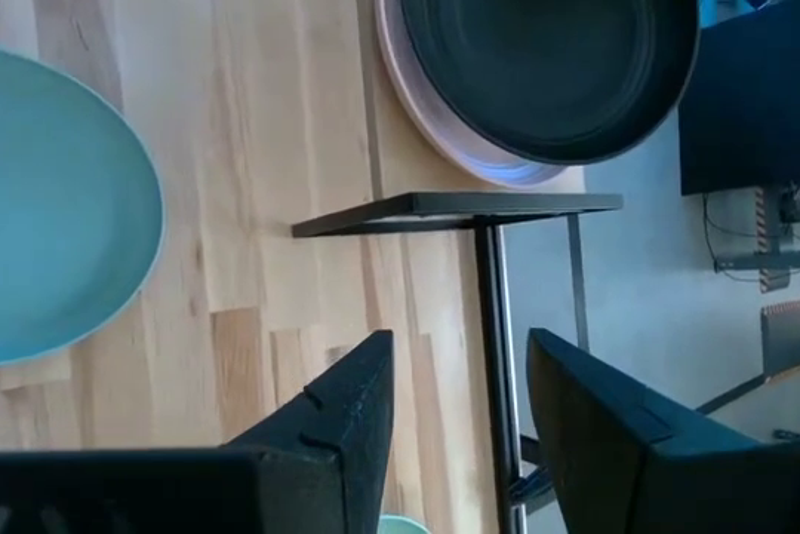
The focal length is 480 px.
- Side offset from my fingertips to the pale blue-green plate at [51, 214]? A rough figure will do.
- left 0.25 m
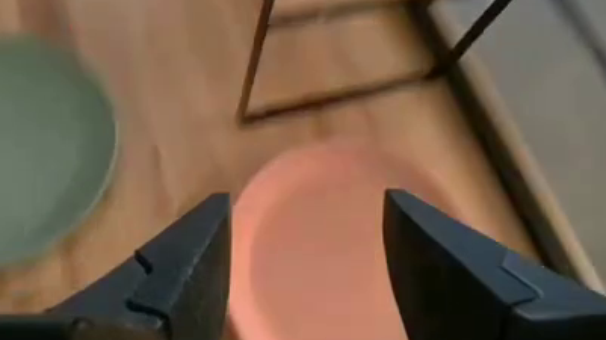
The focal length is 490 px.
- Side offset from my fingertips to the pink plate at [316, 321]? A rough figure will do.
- right 0.03 m
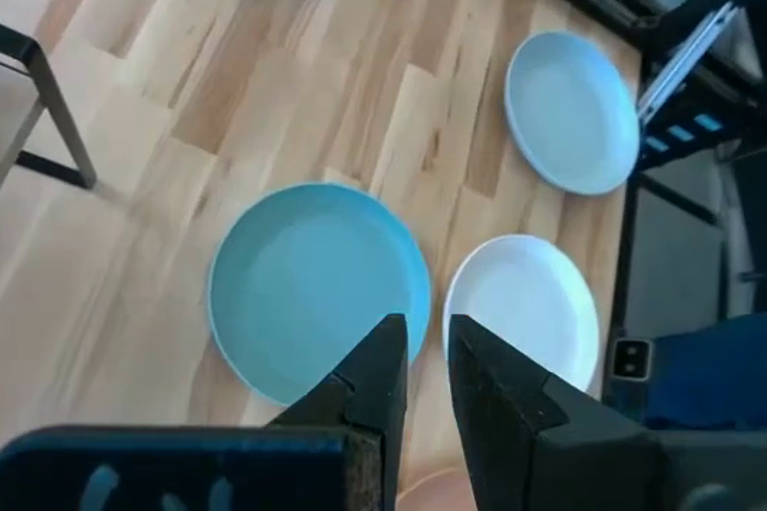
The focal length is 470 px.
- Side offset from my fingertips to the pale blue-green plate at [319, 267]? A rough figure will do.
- left 0.07 m
